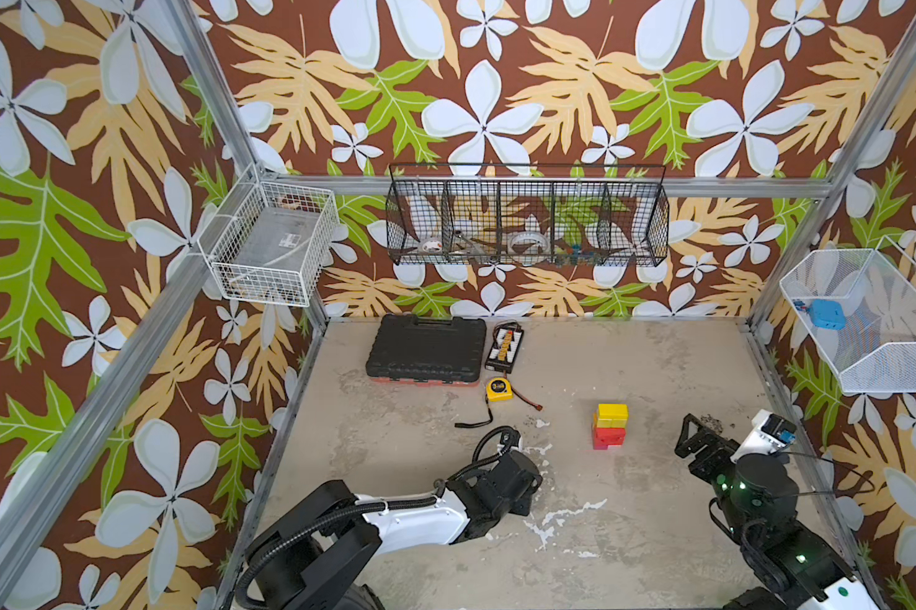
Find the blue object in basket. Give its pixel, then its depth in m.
(825, 312), 0.878 m
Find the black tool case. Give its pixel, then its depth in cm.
(413, 349), 110.5 cm
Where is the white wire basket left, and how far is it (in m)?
(269, 242), 0.869 m
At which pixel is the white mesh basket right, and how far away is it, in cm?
(882, 325), 83.0 cm
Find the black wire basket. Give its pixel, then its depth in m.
(500, 213), 0.986 m
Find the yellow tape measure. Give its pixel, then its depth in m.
(500, 389), 1.061 m
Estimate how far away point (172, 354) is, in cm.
72.5
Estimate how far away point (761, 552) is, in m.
0.560
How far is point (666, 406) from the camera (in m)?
1.063
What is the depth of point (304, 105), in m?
0.839
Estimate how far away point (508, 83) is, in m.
0.812
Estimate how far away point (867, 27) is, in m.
0.747
